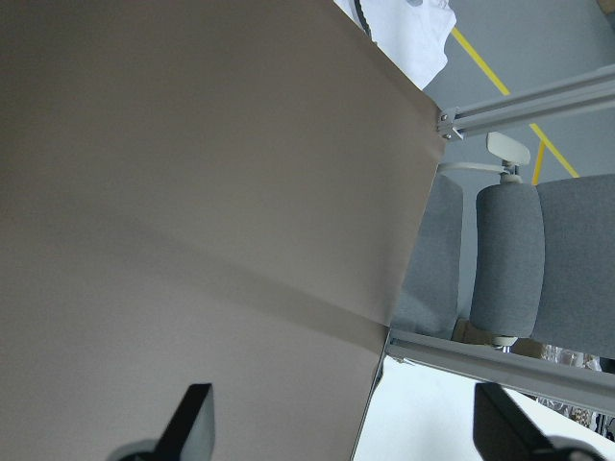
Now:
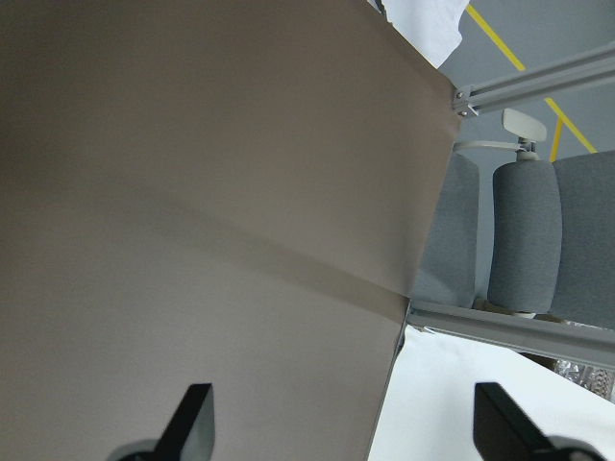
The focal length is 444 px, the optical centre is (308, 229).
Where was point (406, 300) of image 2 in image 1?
[386, 329]
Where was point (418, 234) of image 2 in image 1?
[399, 260]
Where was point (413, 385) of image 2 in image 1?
[392, 416]
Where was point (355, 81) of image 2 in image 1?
[336, 100]
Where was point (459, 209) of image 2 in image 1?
[443, 231]
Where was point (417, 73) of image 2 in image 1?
[401, 94]
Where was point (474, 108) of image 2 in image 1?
[458, 130]
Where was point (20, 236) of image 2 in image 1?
out of view
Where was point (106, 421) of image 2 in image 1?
out of view
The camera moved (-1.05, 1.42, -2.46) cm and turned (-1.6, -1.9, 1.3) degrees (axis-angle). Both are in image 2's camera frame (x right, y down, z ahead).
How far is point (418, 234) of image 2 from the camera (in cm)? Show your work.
In image 1: (399, 260)
Lens distortion: small
Without the rotation = (399, 260) rotated by (1.6, 1.9, -1.3) degrees = (415, 245)
Parallax in y = 245 − 234 = 11 px
Pixels from centre = 245 − 229 = 16 px
Depth = (focal length × move down − pixels from centre × move ahead) ÷ parallax = (444 × 1.42 − 16 × (-2.46)) ÷ 11 = (630.48 − (-39.36)) ÷ 11 = 669.84 ÷ 11 = 60.9 cm
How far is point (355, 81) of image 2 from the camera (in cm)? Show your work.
In image 1: (336, 100)
Lens distortion: small
Without the rotation = (336, 100) rotated by (1.6, 1.9, -1.3) degrees = (348, 85)
Parallax in x = 348 − 355 = -7 px, too small to triangulate
Depth by eye ≈ 57.0 cm
